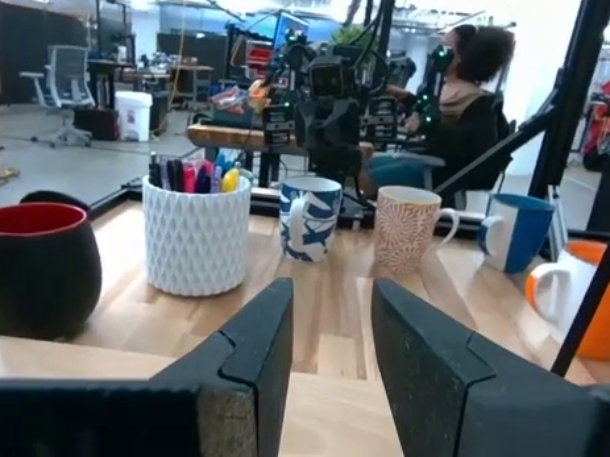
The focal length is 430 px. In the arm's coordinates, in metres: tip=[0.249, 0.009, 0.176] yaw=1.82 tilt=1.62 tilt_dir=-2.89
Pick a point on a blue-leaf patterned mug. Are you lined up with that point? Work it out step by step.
Blue-leaf patterned mug: at (306, 219)
Spot straight below the gripper: below the picture
Error right in the picture ≈ 0.008 m
Error up in the picture ≈ 0.430 m
Picture right, in the arm's axes = (cos(yaw), sin(yaw)) = (cos(1.82), sin(1.82)) = (-0.247, 0.969)
Picture up, in the arm's axes = (-sin(yaw), cos(yaw)) = (-0.969, -0.247)
Move = error right × picture right + error up × picture up = 0.008 × (-0.247, 0.969) + 0.430 × (-0.969, -0.247) = (-0.419, -0.098) m
New position = tip + move = (0.249, 0.009) + (-0.419, -0.098) = (-0.170, -0.089) m
Length of the move = √((-0.419)² + (-0.098)²) = 0.430 m
Lined up (within 0.02 m)? 0.430 ≥ 0.02, so no
